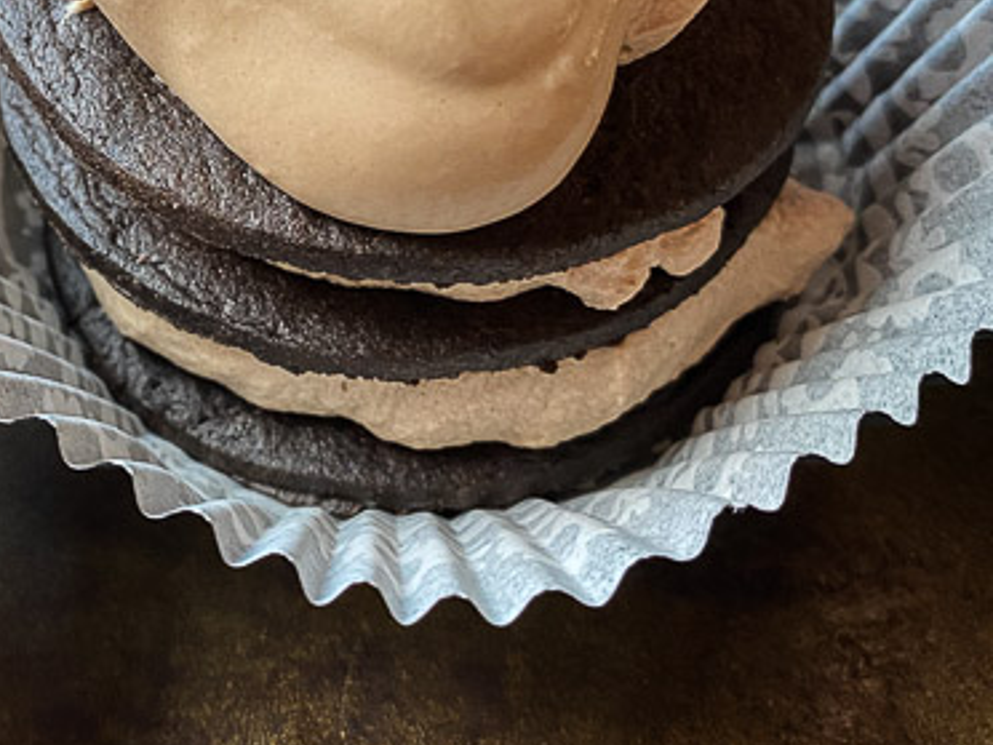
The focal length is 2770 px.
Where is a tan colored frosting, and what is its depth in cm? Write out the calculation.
Pixel: (521, 385)
Opposite edges: (121, 332), (836, 246)
Span in the image = sqrt((836 - 121)^2 + (332 - 246)^2) = 720 px
Actual span: about 5.1 cm
Distance from the camera = focal length * actual span / span in the image = 2770 * 5.1 / 720 = 19.6 cm
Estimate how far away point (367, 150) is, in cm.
17.0
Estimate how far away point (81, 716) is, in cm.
19.4
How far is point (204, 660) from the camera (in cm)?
19.6
